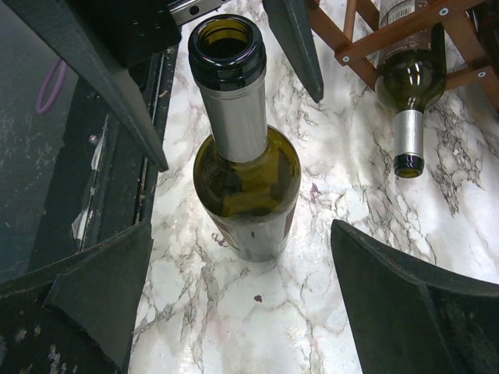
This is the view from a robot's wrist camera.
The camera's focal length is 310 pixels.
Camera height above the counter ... 371 millimetres
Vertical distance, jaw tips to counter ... 225 millimetres
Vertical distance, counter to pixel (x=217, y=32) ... 288 millimetres
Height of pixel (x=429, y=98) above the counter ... 92 millimetres
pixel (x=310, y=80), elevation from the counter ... 250 millimetres
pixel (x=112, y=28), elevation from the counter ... 255 millimetres
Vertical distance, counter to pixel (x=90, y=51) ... 276 millimetres
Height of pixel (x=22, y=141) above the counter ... 0 millimetres
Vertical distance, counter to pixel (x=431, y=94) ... 94 millimetres
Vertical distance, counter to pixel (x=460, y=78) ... 73 millimetres
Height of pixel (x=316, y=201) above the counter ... 0 millimetres
